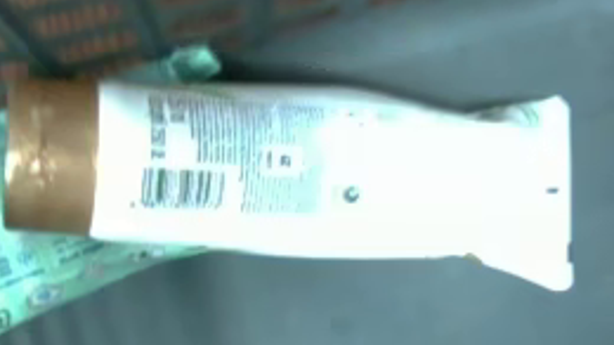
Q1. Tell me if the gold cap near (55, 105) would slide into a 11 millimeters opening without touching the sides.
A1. no

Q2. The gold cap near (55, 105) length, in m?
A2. about 0.043 meters

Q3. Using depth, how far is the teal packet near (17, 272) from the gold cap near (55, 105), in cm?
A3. about 6.9 centimeters

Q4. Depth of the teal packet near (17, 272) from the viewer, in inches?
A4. about 10.2 inches

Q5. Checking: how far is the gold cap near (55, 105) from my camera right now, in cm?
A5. about 22.0 centimeters

